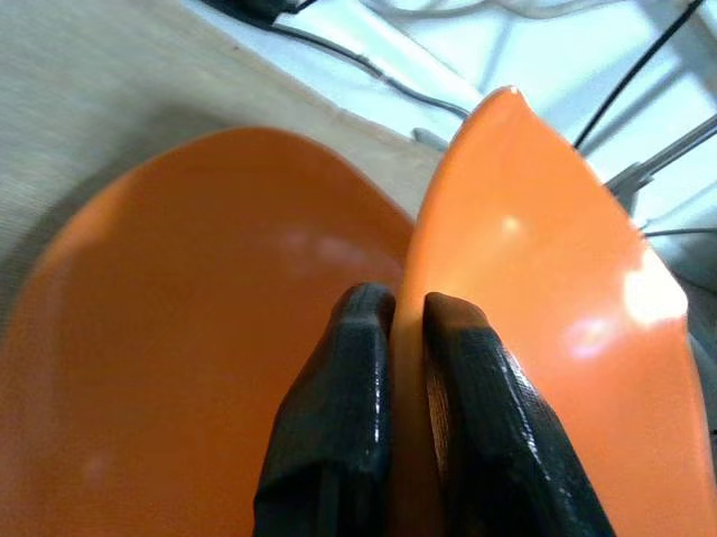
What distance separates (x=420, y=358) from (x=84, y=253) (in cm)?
11.9

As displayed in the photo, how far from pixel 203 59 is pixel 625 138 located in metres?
0.444

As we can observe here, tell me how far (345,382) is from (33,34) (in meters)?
0.196

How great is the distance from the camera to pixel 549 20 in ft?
1.254

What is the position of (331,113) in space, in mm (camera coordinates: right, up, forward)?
(-21, 106, 300)

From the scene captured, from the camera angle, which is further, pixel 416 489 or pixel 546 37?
pixel 546 37

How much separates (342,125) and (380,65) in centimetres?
11.9

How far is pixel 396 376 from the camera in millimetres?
74

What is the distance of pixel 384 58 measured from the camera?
383 mm

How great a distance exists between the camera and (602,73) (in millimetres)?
423

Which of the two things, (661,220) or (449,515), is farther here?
(661,220)

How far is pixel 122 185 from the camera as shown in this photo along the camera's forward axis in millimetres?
161

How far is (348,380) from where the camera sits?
0.063m

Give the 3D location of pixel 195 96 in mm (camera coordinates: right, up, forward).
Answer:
(-80, 84, 215)

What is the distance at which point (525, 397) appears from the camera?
63 millimetres

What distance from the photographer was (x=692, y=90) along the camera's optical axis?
44.3 cm

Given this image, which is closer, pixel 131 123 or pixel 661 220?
pixel 131 123
